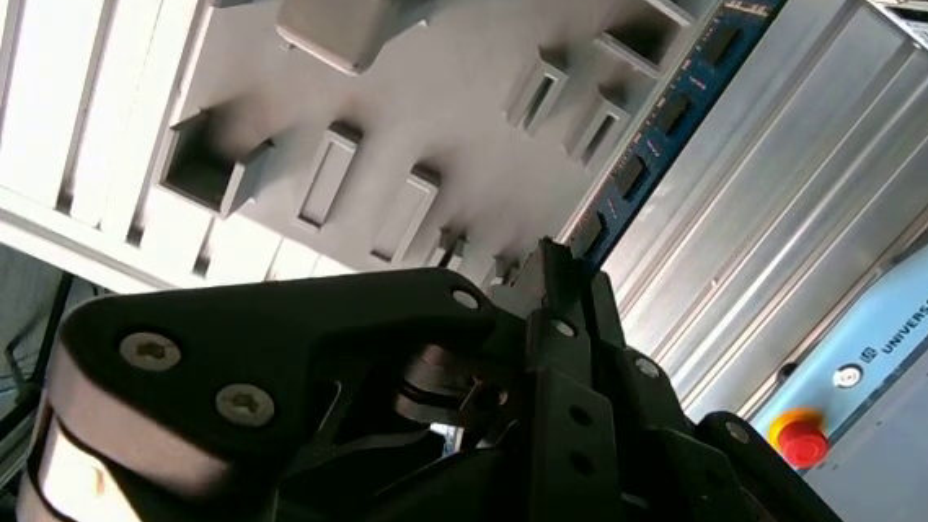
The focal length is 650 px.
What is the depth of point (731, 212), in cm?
37.3
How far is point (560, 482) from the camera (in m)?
0.082
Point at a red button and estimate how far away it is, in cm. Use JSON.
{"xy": [803, 444], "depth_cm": 39.7}
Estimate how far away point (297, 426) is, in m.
0.076
